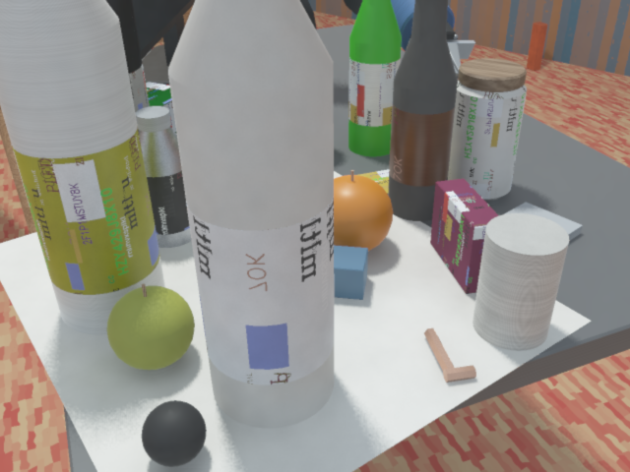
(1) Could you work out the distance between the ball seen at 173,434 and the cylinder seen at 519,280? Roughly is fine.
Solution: 256 millimetres.
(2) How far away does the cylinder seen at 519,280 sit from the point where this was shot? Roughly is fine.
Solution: 457 millimetres.
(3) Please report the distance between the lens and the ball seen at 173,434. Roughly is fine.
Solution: 383 millimetres.
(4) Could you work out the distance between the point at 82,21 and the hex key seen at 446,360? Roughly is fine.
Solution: 338 millimetres.
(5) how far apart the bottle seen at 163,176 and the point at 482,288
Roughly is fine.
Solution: 296 millimetres.
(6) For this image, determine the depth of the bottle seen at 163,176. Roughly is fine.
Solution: 583 millimetres.
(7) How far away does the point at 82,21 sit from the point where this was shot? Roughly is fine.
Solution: 402 millimetres.
